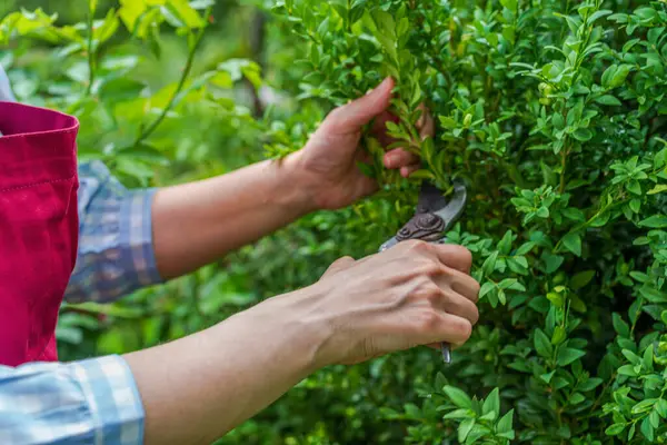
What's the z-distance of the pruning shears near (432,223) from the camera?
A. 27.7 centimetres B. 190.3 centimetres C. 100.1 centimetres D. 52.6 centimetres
C

